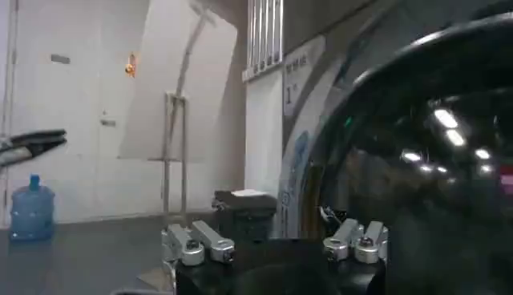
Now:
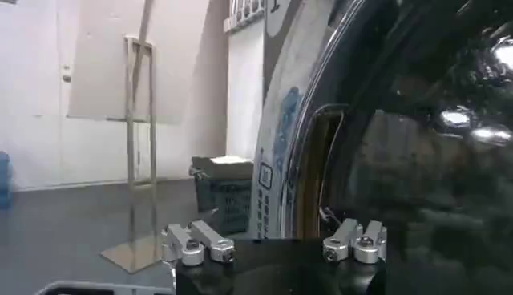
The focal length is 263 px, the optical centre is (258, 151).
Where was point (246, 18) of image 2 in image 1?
[261, 70]
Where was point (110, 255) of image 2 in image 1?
[145, 278]
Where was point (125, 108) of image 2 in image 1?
[163, 150]
